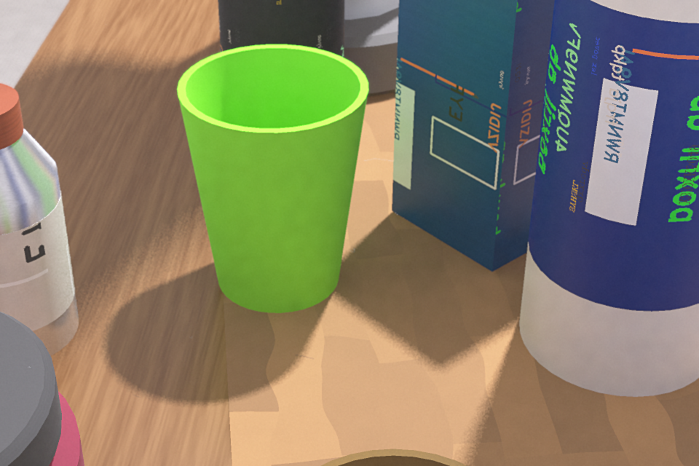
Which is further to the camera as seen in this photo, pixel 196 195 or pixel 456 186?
pixel 196 195

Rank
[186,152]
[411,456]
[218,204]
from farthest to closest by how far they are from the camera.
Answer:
[186,152] > [218,204] > [411,456]

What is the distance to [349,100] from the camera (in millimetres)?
485

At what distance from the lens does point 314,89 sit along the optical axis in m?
0.499

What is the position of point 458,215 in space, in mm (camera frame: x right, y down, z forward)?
(46, -7, 524)

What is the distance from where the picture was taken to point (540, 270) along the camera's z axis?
0.455 m

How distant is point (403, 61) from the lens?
514mm

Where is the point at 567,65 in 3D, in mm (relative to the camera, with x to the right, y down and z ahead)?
(72, -55, 406)

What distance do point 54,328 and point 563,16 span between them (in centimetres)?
22.2

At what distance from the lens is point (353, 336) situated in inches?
19.09

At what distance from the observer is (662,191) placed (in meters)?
0.407

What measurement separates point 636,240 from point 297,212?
126 millimetres

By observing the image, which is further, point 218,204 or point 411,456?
point 218,204

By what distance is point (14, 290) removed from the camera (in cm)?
45.0

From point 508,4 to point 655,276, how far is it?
0.374 ft

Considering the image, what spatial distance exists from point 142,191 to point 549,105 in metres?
0.223

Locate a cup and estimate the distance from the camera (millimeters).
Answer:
[275, 173], 450 millimeters

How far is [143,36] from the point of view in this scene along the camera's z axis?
71.1 centimetres
